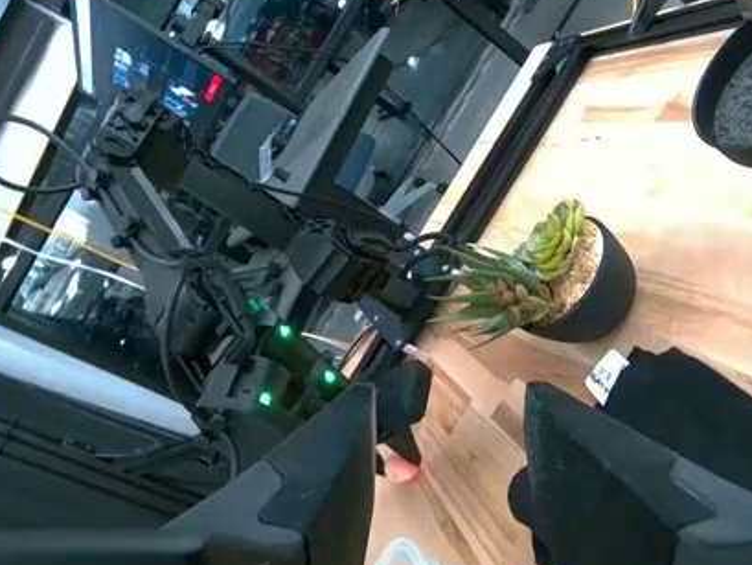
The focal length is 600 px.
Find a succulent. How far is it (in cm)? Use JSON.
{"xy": [546, 249], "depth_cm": 45.9}
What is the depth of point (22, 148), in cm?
303.5
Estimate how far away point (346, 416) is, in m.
0.090
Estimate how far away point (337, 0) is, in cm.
357.7
